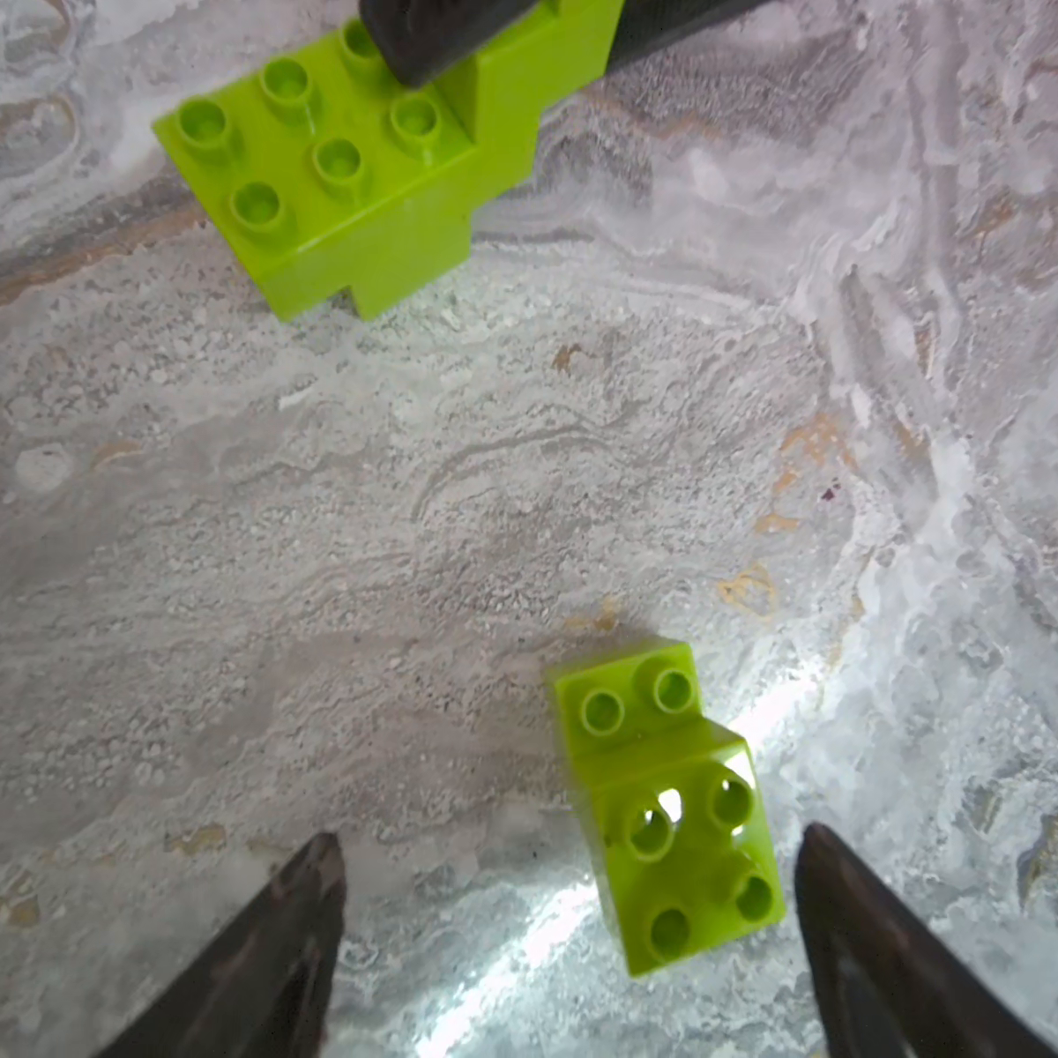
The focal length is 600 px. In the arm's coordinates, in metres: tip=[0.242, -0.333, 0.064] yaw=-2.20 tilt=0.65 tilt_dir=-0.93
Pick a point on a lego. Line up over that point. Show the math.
Lego: at (665, 773)
Spot straight below the gripper: (529, 775)
Error right in the image ≈ 0.021 m
Error up in the image ≈ 0.008 m
Image right, in the arm's axes = (cos(yaw), sin(yaw)) = (cos(-2.20), sin(-2.20)) = (-0.589, -0.808)
Image up, in the arm's axes = (-sin(yaw), cos(yaw)) = (0.808, -0.589)
Move = error right · image right + error up · image up = 0.021 · (-0.589, -0.808) + 0.008 · (0.808, -0.589) = (-0.006, -0.022) m
Target = tip + move = (0.242, -0.333) + (-0.006, -0.022) = (0.236, -0.355) m
Distance to move = √((-0.006)² + (-0.022)²) = 0.023 m
Lined up to begin with (within 0.02 m)? 0.023 ≥ 0.02, so no
